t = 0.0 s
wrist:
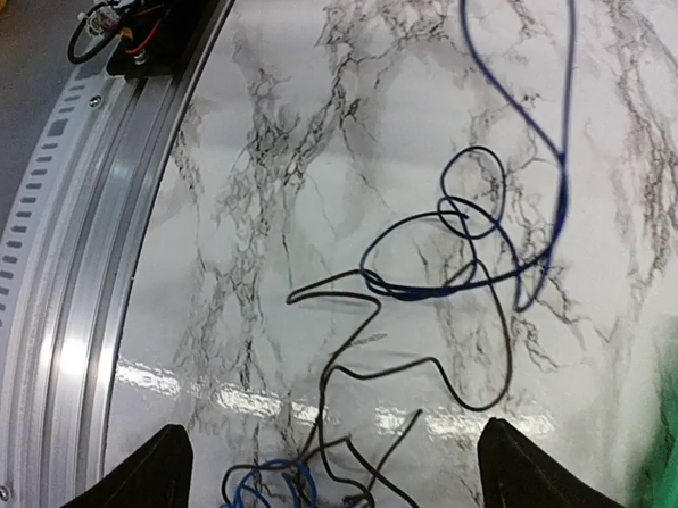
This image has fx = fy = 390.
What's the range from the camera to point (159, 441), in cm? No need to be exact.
8 cm.

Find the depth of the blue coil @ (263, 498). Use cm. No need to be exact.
16 cm.

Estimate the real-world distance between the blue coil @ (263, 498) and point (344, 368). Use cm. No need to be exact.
7 cm.

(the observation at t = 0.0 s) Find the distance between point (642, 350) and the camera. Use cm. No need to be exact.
17 cm.

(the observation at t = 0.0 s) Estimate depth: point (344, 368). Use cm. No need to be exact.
17 cm.

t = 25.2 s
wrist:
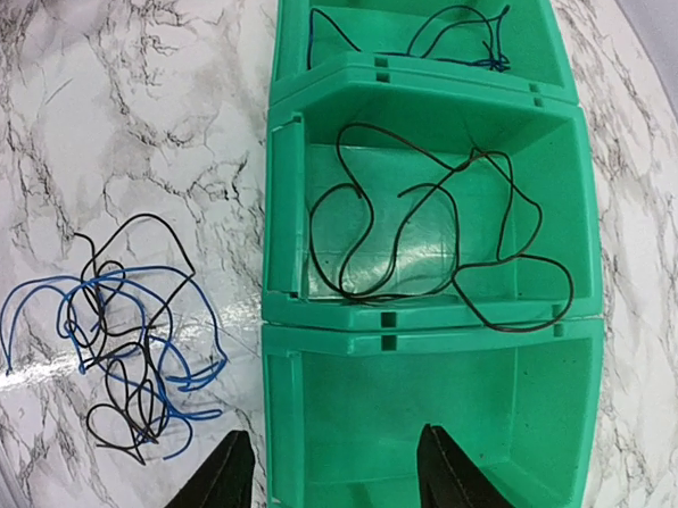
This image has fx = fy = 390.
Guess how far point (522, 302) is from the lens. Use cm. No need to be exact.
17 cm.

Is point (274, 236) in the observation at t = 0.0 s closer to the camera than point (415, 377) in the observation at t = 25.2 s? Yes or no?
Yes.

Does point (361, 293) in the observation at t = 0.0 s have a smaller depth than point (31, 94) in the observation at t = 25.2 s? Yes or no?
Yes.

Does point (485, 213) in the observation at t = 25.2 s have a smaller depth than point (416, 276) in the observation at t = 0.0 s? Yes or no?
No.

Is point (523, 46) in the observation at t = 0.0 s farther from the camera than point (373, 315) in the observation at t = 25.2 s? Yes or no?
Yes.

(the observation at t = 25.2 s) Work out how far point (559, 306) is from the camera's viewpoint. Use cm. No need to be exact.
17 cm.

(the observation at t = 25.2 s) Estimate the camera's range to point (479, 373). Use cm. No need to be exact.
24 cm.

